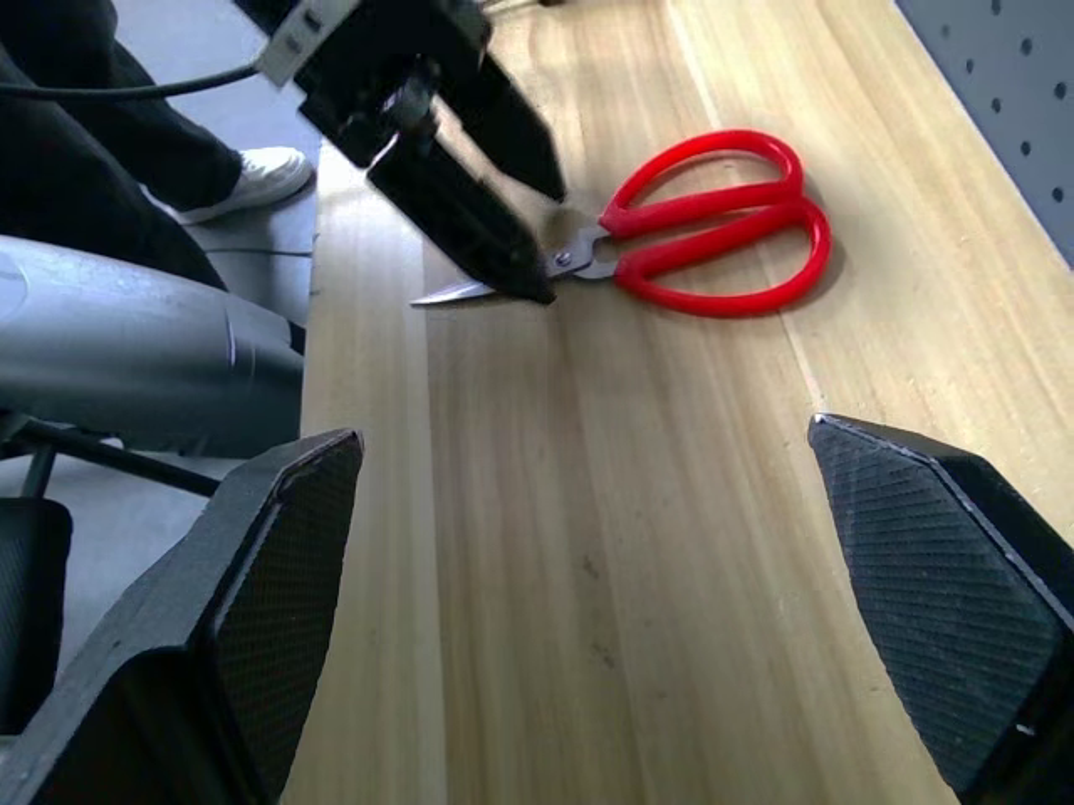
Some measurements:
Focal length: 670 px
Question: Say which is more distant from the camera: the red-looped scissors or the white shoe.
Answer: The white shoe

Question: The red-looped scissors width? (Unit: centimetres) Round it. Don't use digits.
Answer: Nine centimetres

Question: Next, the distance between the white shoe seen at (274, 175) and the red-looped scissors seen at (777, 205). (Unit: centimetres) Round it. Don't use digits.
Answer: One hundred twenty-seven centimetres

